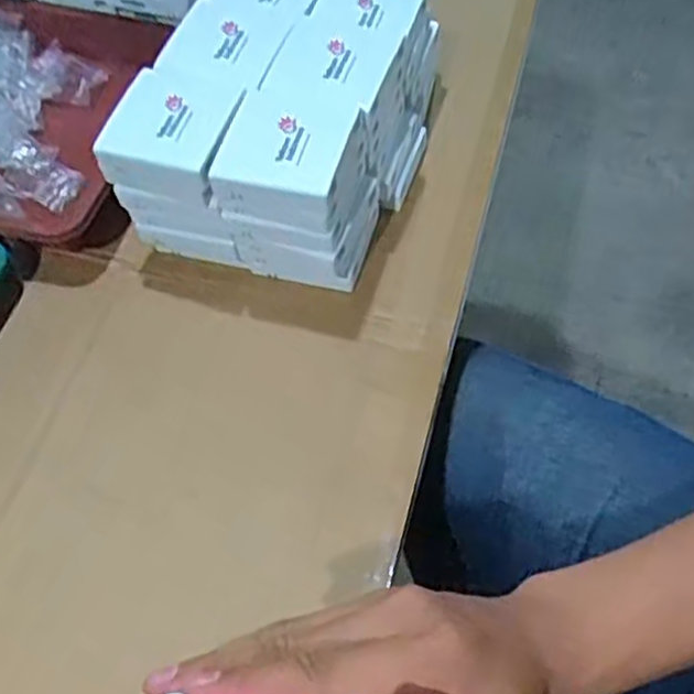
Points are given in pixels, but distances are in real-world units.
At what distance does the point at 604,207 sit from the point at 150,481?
3.848ft

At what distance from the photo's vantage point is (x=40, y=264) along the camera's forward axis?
0.643 meters

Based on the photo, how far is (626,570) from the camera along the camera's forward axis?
37.4 cm

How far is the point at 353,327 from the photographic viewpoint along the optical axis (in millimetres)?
613

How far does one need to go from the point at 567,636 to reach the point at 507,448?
0.238m

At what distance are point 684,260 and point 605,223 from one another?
0.605 ft

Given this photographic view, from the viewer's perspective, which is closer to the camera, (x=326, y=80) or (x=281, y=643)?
(x=281, y=643)

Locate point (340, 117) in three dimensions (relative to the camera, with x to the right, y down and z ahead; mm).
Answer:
(-4, -158, 558)

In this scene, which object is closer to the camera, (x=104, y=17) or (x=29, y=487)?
(x=29, y=487)

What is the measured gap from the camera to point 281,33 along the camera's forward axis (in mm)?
606

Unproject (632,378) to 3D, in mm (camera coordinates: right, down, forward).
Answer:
(517, 57, 1450)

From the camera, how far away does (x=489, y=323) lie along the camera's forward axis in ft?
4.789

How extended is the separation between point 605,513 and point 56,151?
549 mm

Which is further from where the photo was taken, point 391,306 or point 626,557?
point 391,306

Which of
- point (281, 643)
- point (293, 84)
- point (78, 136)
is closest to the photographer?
point (281, 643)

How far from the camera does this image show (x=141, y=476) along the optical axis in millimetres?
599

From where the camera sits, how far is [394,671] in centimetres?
29.1

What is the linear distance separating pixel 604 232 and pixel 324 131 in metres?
1.110

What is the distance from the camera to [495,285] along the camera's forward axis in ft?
4.710

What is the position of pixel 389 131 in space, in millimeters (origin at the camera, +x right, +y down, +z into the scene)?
(33, -166, 622)

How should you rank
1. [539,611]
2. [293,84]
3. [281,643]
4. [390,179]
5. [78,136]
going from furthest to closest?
[78,136] → [390,179] → [293,84] → [539,611] → [281,643]

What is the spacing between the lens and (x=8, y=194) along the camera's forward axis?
0.676 meters

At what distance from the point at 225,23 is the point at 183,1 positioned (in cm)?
11.6
